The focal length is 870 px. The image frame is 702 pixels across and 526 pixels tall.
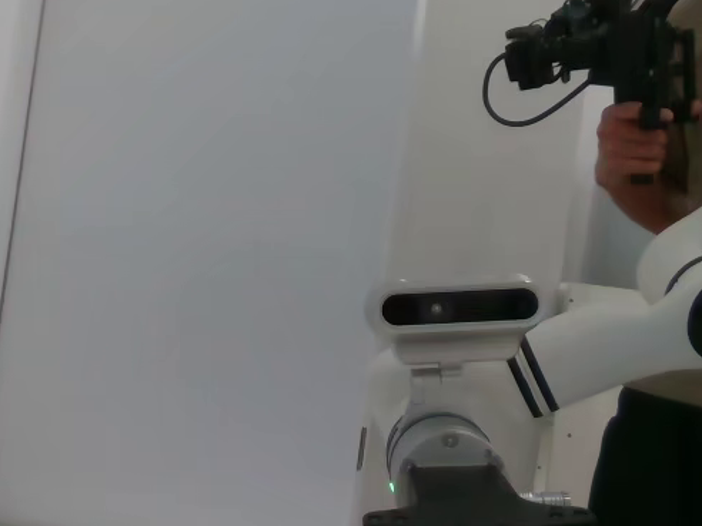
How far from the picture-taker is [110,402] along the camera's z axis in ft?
2.965

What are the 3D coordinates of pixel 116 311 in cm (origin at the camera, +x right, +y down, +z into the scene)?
(-24.9, 5.1, 91.5)

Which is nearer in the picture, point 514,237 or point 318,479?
point 318,479

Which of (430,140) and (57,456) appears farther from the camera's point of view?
(430,140)

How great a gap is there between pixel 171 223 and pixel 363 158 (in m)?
0.214

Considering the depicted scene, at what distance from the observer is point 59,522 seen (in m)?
0.890

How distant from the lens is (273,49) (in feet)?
2.977

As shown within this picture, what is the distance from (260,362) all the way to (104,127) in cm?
30.2

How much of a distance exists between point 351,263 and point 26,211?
1.169ft

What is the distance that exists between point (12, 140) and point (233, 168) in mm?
234

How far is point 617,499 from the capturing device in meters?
1.112

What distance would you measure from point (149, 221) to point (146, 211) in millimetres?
11

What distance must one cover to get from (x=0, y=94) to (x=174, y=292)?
26.5 centimetres

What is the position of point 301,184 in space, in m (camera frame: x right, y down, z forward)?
(-0.052, -0.083, 0.909)

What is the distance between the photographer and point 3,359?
91.1 centimetres

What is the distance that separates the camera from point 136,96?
92.4cm

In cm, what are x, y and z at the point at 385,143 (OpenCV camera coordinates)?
(3.6, -12.4, 90.2)

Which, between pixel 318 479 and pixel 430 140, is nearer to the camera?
pixel 318 479

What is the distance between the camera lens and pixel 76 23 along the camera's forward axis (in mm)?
926

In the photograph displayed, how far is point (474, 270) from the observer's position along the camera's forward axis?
5.747ft

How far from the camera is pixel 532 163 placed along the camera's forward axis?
176.8cm
